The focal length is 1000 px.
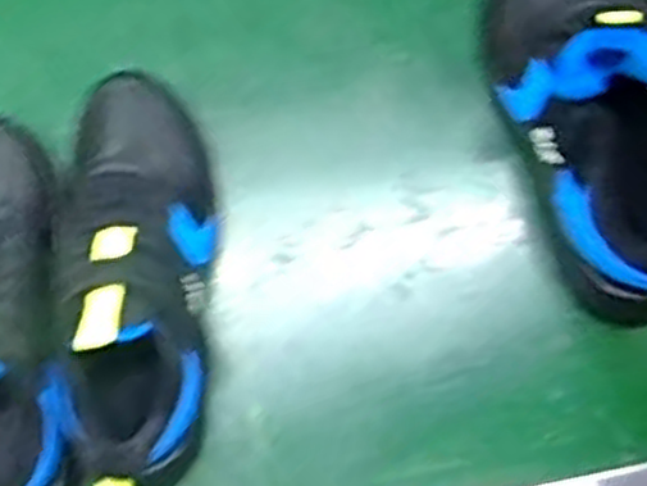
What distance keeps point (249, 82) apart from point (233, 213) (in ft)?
0.308

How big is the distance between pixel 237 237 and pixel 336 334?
9.5cm

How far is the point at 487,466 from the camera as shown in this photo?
0.649 m

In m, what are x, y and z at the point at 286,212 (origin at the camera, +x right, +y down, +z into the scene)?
(-0.026, -0.021, 0.690)

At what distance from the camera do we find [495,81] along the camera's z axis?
26.72 inches

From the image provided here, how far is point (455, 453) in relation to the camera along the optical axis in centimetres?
64.9

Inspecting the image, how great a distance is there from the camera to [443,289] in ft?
2.198

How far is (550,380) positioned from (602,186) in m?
0.135

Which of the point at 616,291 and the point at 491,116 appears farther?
the point at 491,116

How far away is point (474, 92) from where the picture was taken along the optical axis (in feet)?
2.272

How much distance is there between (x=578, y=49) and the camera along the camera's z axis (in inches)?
22.61

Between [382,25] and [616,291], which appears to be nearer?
[616,291]

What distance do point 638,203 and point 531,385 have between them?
0.137 meters

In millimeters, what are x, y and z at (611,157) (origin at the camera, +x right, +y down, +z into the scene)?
(169, -50, 604)

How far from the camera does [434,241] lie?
2.250ft

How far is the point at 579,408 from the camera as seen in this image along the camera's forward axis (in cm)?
66.2

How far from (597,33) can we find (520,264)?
0.177m

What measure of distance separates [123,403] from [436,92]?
301 millimetres

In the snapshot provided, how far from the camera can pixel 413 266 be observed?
68.0 cm

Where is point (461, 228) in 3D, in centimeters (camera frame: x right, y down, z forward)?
(9.3, -1.0, 68.7)
